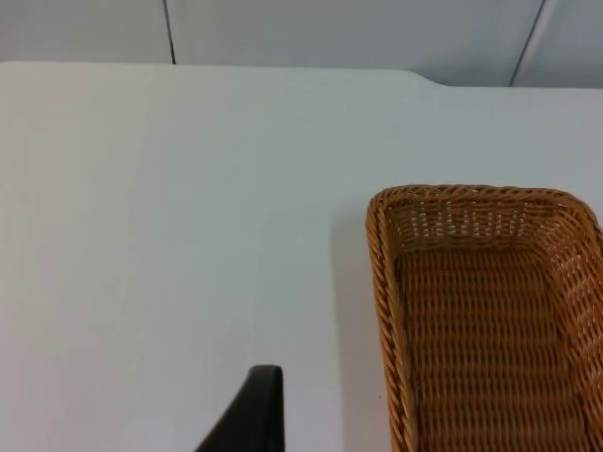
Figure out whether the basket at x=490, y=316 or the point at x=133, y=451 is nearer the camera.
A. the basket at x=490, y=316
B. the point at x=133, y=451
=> B. the point at x=133, y=451
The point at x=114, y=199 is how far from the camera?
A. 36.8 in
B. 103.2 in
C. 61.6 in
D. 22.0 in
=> D. 22.0 in
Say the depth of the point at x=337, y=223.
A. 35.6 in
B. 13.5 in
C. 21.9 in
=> C. 21.9 in
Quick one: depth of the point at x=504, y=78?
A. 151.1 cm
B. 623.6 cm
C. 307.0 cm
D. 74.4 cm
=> D. 74.4 cm
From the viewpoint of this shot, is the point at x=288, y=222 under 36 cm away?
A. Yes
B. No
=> B. No
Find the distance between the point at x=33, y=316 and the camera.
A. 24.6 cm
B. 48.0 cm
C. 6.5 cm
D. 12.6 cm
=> B. 48.0 cm
